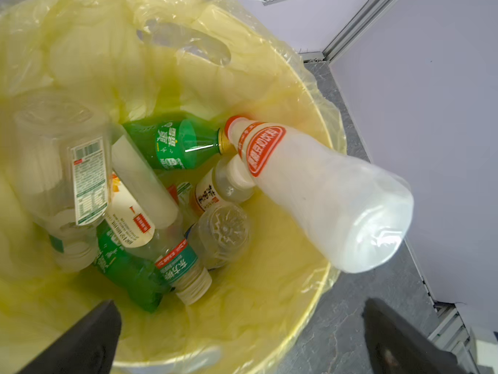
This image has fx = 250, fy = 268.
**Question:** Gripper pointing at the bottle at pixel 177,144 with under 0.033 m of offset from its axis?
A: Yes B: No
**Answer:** B

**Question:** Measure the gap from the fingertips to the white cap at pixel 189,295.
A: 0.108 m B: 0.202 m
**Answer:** B

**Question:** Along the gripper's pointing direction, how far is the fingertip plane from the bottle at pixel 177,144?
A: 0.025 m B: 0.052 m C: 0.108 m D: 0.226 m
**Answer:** D

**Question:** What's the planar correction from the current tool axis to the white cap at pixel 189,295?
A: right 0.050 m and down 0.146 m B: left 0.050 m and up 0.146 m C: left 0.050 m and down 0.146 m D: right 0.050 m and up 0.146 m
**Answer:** C

